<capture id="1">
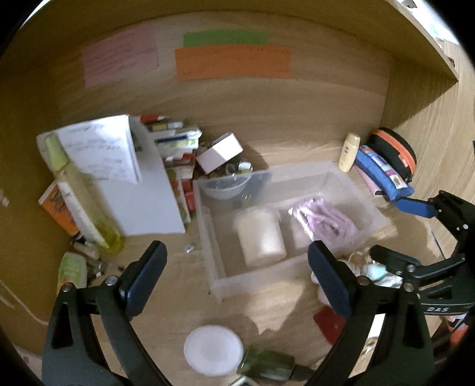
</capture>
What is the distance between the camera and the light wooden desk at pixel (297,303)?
19.9 centimetres
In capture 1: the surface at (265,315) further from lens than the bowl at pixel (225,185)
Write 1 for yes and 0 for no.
0
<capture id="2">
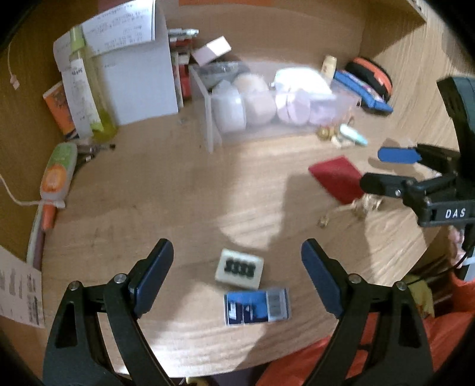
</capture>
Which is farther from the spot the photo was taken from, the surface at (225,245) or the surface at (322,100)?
the surface at (322,100)
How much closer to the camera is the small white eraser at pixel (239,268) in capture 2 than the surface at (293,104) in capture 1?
19.8 centimetres
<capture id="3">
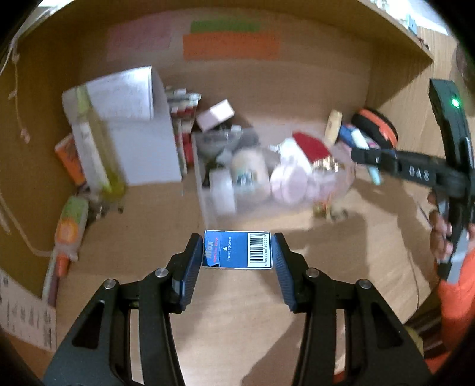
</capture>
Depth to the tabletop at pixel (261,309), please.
17.2 centimetres
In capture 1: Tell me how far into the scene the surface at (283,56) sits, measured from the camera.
25.7 centimetres
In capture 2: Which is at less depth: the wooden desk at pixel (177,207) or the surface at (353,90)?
the wooden desk at pixel (177,207)
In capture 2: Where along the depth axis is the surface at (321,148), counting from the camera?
24.3 centimetres
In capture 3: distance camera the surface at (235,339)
14.5 centimetres
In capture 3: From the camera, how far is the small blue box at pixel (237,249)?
11.5 centimetres
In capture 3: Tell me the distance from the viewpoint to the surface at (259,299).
18.2 centimetres
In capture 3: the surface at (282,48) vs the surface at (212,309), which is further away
the surface at (282,48)
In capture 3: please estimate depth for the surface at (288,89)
38.2 centimetres
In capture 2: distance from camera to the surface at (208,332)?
10.9 centimetres
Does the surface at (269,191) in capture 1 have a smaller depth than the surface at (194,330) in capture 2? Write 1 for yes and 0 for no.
0
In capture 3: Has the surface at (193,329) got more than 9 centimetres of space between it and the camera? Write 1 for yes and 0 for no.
1
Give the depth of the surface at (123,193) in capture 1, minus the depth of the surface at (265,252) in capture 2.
7.4 centimetres
